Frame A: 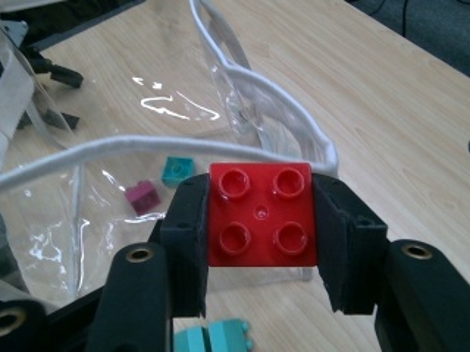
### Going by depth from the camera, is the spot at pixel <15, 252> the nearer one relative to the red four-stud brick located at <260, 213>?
no

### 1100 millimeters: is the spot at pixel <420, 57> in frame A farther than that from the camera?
no

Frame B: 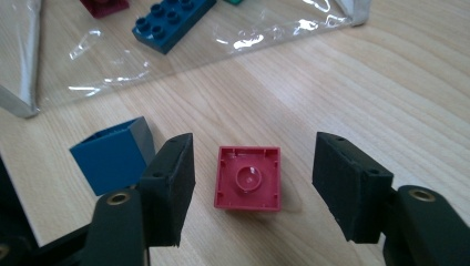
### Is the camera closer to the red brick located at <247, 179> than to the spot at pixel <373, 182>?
no

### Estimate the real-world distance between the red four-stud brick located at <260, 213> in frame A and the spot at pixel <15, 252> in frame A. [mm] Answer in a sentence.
Measured point to point, the red four-stud brick located at <260, 213> in frame A and the spot at pixel <15, 252> in frame A are 365 millimeters apart.

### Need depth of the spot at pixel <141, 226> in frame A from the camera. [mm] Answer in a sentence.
The spot at pixel <141, 226> in frame A lies at roughly 357 millimeters from the camera.

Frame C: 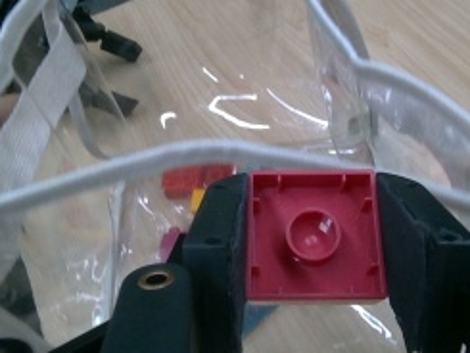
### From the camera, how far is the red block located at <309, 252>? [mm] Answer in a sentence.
The photo places the red block located at <309, 252> at a depth of 90 millimeters.

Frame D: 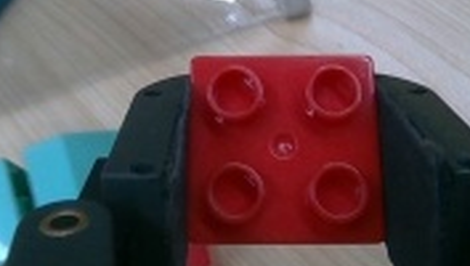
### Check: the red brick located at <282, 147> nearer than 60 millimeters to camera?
no

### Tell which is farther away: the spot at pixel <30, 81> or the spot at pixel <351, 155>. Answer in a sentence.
Given the spot at pixel <30, 81> and the spot at pixel <351, 155>, the farther one from the lens is the spot at pixel <30, 81>.

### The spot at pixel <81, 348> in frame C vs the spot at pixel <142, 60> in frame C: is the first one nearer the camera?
yes

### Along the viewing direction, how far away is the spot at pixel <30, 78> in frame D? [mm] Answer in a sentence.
The photo places the spot at pixel <30, 78> in frame D at a depth of 219 millimeters.

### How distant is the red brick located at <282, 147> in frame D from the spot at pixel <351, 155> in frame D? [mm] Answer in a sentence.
The straight-line distance between the spot at pixel <351, 155> in frame D and the red brick located at <282, 147> in frame D is 12 millimeters.

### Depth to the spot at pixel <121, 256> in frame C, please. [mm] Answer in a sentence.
Looking through the camera, the spot at pixel <121, 256> in frame C is about 361 millimeters away.

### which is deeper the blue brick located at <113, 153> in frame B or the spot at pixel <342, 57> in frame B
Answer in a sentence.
Depth comparison of the blue brick located at <113, 153> in frame B and the spot at pixel <342, 57> in frame B: the farther is the spot at pixel <342, 57> in frame B.

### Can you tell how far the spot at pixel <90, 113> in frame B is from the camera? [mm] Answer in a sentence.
The spot at pixel <90, 113> in frame B lies at roughly 164 millimeters from the camera.

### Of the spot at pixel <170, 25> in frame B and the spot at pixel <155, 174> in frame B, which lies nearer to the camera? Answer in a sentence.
Of the two, the spot at pixel <170, 25> in frame B and the spot at pixel <155, 174> in frame B, the one nearest the camera is the spot at pixel <155, 174> in frame B.

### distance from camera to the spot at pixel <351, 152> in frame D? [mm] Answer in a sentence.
The spot at pixel <351, 152> in frame D sits 98 millimeters from the camera.

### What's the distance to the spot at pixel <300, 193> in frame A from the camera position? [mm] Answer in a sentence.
The camera is separated from the spot at pixel <300, 193> in frame A by 96 millimeters.

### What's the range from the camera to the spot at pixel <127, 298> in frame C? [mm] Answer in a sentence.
The distance from the camera to the spot at pixel <127, 298> in frame C is 65 millimeters.

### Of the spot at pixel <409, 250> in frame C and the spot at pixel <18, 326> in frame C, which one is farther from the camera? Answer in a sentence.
Of the spot at pixel <18, 326> in frame C and the spot at pixel <409, 250> in frame C, the more remote from the camera is the spot at pixel <18, 326> in frame C.

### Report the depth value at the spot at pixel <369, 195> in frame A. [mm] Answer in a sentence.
The spot at pixel <369, 195> in frame A lies at roughly 362 millimeters from the camera.

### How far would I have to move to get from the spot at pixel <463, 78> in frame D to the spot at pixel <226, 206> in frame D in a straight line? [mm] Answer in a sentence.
The spot at pixel <226, 206> in frame D lies at a distance from the spot at pixel <463, 78> in frame D of about 138 millimeters.

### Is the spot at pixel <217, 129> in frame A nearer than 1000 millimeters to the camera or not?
yes

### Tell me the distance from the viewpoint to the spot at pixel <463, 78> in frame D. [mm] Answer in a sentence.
The camera sees the spot at pixel <463, 78> in frame D at a depth of 203 millimeters.

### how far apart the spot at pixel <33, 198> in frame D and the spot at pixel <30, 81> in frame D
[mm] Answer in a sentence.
Measured in 3D, the distance from the spot at pixel <33, 198> in frame D to the spot at pixel <30, 81> in frame D is 58 millimeters.

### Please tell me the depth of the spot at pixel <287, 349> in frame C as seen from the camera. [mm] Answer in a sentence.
Relative to the camera, the spot at pixel <287, 349> in frame C sits at a depth of 302 millimeters.

